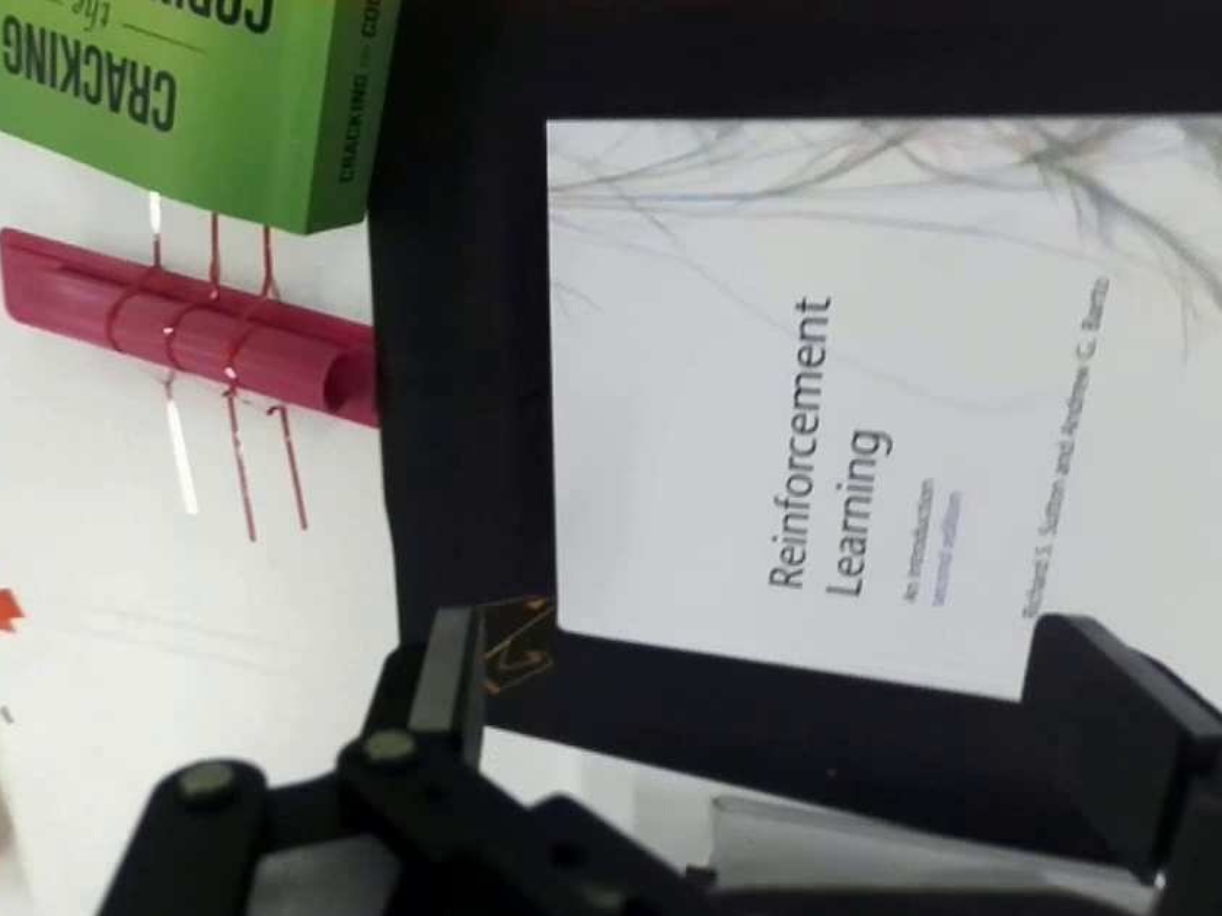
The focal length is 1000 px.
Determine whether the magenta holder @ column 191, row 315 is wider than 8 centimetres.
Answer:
nope
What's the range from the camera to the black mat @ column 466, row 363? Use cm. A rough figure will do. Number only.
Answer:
39
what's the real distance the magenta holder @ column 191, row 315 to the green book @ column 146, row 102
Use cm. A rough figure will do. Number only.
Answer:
10
